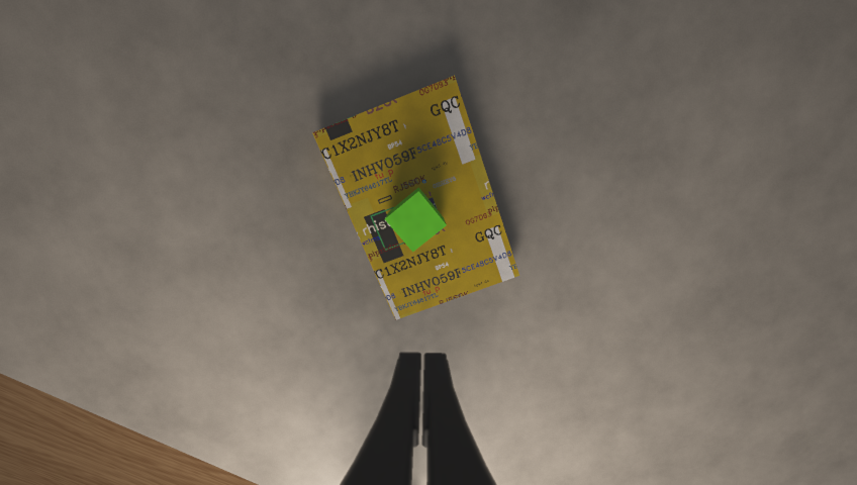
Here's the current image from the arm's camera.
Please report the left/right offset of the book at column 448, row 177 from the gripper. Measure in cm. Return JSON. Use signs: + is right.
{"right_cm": 1.7}

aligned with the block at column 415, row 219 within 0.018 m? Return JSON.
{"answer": false}

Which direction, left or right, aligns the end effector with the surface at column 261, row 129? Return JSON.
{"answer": "left"}

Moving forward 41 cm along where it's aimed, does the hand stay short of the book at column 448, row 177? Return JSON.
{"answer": false}

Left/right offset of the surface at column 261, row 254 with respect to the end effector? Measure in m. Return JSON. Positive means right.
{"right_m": -0.158}

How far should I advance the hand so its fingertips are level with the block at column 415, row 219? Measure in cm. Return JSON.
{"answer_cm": 17.0}

